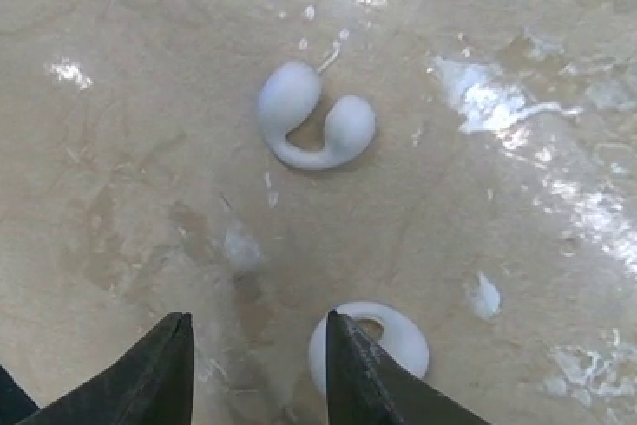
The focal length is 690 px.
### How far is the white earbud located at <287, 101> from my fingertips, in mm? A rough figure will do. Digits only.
52

